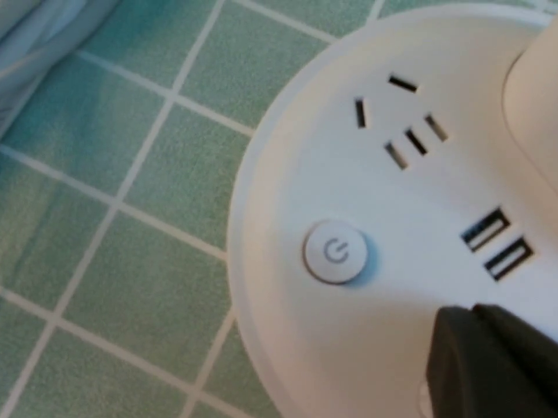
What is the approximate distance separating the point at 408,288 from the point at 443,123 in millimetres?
42

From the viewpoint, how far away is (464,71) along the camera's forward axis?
13.4 centimetres

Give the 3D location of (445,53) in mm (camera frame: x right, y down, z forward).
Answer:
(42, -39, 136)

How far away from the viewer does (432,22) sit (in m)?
0.140

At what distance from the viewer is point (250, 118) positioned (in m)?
0.165

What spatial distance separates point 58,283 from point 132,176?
0.039 m

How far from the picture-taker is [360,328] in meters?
0.123

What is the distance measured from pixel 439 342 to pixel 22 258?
121mm

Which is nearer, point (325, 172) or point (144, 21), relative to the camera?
point (325, 172)

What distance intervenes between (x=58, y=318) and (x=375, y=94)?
0.363 ft

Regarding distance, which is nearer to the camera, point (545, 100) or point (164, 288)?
point (545, 100)

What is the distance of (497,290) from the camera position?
124 mm

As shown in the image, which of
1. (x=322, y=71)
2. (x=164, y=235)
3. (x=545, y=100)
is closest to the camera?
(x=545, y=100)

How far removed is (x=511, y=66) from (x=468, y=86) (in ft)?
0.041

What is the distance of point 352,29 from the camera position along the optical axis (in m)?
0.170

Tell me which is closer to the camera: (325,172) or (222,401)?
(325,172)

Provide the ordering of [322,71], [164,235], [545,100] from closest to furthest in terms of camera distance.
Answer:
[545,100] → [322,71] → [164,235]

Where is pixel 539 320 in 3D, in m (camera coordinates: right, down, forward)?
(0.060, 0.026, 0.123)

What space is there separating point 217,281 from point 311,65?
68 millimetres

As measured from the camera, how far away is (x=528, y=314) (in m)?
0.123

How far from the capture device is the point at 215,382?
15.2cm

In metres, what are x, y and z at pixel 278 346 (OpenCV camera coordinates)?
(0.000, 0.033, 0.124)

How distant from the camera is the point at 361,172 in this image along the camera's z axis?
0.129 metres
